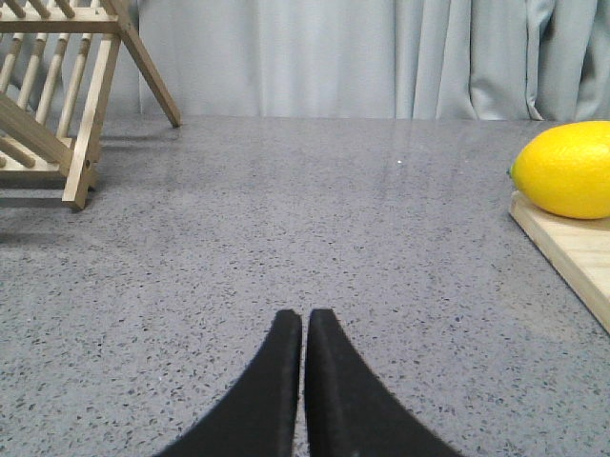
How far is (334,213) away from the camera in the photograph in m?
0.382

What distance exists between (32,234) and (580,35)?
0.663m

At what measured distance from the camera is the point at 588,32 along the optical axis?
613 mm

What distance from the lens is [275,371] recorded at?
0.272 feet

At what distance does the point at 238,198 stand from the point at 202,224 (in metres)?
0.056

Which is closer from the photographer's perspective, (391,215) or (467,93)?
(391,215)

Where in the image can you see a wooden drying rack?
[57, 94]

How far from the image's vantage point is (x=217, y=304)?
0.270m

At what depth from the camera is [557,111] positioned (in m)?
0.672

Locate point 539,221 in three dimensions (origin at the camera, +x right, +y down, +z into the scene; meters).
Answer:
(0.162, 0.008, 0.327)

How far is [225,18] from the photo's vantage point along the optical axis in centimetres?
64.2

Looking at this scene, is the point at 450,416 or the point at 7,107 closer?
the point at 450,416

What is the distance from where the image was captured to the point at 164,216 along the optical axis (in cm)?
37.8

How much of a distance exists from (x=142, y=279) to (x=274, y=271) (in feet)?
0.268

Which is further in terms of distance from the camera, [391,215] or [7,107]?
[391,215]

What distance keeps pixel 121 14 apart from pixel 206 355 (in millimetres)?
346

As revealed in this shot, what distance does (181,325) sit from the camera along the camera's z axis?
0.252 metres

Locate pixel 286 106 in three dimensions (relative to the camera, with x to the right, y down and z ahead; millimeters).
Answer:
(-28, -153, 697)
